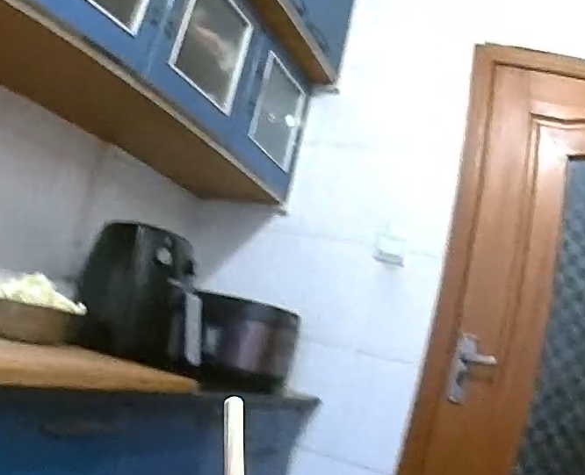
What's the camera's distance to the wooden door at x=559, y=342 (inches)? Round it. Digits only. 50
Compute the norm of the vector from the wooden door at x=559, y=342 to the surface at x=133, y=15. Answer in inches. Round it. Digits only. 48
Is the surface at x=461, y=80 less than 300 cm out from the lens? Yes.
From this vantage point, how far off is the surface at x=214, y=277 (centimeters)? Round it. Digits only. 165
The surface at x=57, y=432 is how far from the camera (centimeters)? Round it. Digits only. 60
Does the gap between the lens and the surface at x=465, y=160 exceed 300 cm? No.
